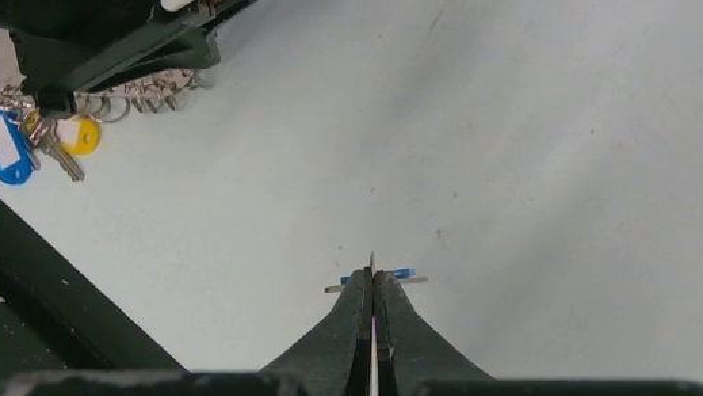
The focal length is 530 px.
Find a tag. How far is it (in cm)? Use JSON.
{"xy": [3, 143], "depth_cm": 30.7}
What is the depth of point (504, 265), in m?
0.252
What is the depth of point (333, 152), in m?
0.274
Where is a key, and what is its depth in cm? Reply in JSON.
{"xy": [45, 140], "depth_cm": 30.4}
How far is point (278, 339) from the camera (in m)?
0.269
